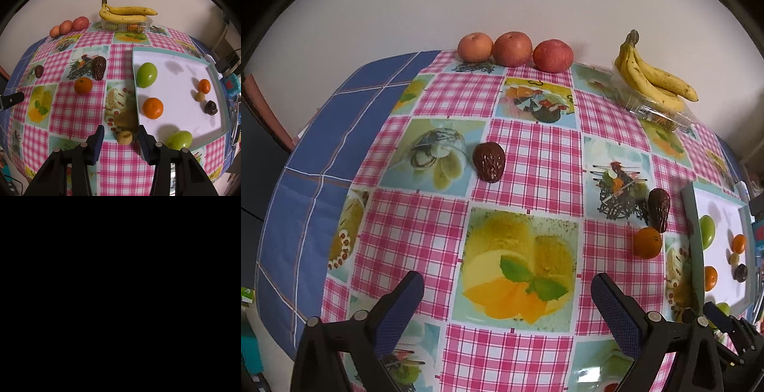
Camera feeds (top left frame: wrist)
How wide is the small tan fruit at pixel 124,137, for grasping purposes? My estimate is 2.5 cm.
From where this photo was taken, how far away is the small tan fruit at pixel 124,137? Close to 13.3 cm.
